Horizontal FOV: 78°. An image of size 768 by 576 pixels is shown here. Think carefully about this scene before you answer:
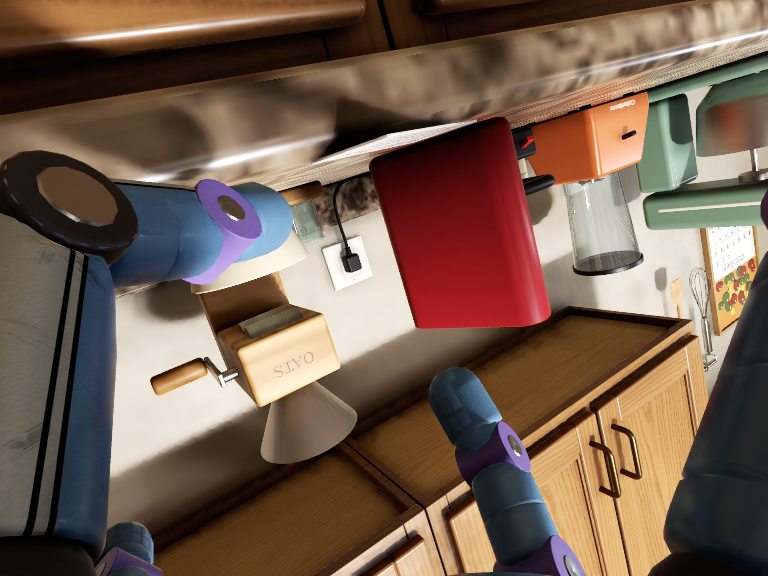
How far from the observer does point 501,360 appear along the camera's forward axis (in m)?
1.06

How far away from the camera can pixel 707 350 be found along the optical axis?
1.45 metres

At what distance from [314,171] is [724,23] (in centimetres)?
30.1

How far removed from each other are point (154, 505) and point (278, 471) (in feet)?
0.66

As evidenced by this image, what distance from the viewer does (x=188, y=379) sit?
56.2 centimetres

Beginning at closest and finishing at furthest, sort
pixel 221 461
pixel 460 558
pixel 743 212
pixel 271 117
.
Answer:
pixel 271 117 < pixel 460 558 < pixel 221 461 < pixel 743 212

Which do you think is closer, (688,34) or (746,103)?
(688,34)

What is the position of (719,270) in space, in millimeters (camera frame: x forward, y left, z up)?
(1534, -1088, 57)

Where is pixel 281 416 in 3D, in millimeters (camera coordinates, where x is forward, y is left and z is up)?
(527, 114, -143)

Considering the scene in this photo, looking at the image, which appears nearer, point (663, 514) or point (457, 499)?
point (457, 499)

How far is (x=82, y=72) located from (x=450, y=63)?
0.497ft

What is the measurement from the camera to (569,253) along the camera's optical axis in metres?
1.20

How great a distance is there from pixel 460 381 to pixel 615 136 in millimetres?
787

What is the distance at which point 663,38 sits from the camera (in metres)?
0.29

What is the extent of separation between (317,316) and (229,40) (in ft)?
1.14

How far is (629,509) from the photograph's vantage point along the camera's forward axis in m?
0.85

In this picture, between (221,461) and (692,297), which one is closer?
(221,461)

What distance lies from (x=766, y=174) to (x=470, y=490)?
872 millimetres

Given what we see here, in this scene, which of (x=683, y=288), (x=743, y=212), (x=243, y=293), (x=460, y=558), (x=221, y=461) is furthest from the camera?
(x=683, y=288)

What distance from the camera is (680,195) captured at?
42.28 inches

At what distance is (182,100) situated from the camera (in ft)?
0.54

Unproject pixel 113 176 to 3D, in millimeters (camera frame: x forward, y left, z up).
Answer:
(156, 89, 37)

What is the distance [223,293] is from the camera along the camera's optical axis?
0.58m
